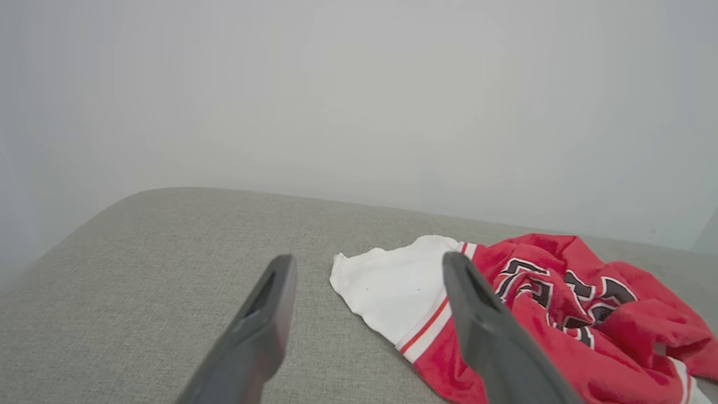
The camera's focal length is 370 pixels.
Tell me the distance from the viewpoint to the garment @ x=569, y=309.
=> It's roughly 25.4 cm from the lens.
Camera-to-spot at x=69, y=350 range?
=> Roughly 25.7 cm.
camera to the spot at x=4, y=168 distance pls
=> 64.5 cm, roughly.
The spot at x=416, y=263 and the spot at x=530, y=65: which is further from the camera?
=> I'd go with the spot at x=530, y=65.
What's the depth to the spot at x=348, y=135?
=> It's about 61.4 cm away.
How far off is the spot at x=342, y=296 from whoever took this picture?
=> The depth is 31.6 cm.
